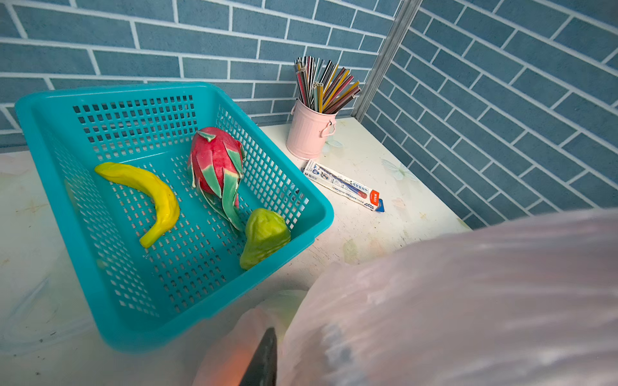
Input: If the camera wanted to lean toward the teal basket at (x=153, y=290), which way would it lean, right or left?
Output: left
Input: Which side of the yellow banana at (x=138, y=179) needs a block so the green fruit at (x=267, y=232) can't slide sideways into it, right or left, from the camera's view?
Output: right
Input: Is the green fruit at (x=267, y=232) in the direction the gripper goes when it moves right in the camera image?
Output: no
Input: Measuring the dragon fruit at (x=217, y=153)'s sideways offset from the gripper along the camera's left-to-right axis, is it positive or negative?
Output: negative
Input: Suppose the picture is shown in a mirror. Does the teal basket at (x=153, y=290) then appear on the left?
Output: no
